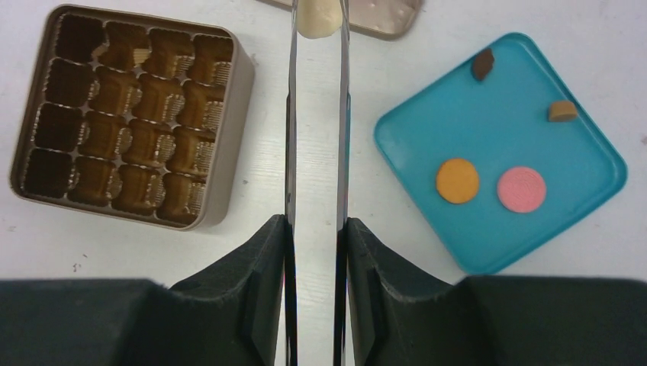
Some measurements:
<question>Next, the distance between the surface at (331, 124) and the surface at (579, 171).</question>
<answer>approx. 248 mm</answer>
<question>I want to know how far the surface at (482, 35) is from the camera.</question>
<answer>approx. 336 mm</answer>
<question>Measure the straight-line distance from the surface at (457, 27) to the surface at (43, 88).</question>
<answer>approx. 404 mm</answer>
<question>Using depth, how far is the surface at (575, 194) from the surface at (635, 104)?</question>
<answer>approx. 108 mm</answer>
